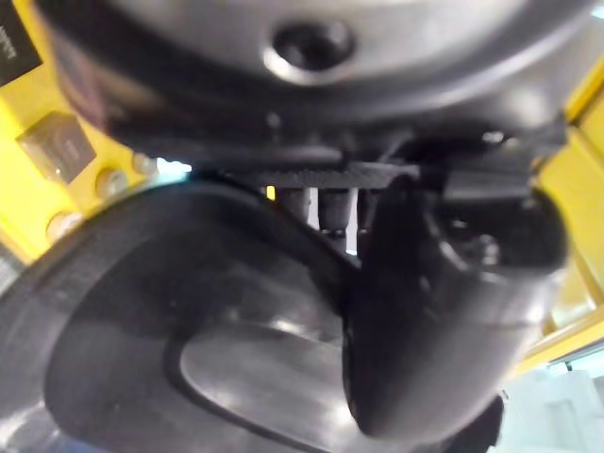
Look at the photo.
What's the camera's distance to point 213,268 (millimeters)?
Point 213,268 sits 81 millimeters from the camera.

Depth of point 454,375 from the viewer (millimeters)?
The range from the camera to point 454,375 is 56 millimeters.

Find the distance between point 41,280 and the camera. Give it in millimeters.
The camera sees point 41,280 at a depth of 71 millimeters.

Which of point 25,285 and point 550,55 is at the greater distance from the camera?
Of the pair point 25,285 and point 550,55, the one farther out is point 25,285.

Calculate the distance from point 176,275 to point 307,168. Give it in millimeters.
The distance of point 176,275 from point 307,168 is about 49 millimeters.

